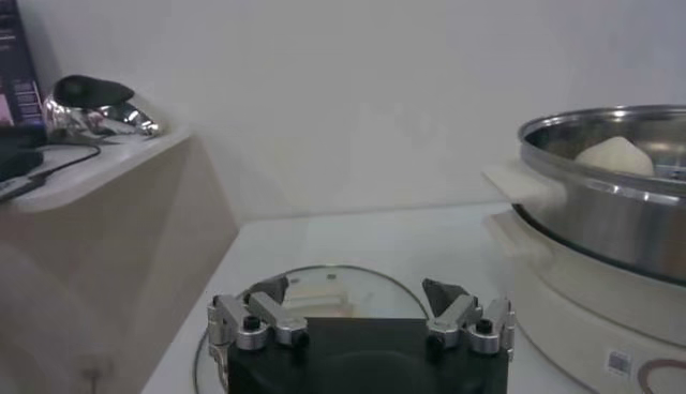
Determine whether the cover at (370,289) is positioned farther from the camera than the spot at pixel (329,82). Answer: no
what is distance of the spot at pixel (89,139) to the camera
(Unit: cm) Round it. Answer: approx. 60 centimetres
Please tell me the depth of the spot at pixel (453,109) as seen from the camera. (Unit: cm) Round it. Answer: approx. 64 centimetres
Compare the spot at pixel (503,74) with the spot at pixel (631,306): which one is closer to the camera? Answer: the spot at pixel (631,306)
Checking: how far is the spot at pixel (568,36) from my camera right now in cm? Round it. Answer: approx. 58 centimetres
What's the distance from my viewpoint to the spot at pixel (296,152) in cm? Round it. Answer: approx. 68 centimetres
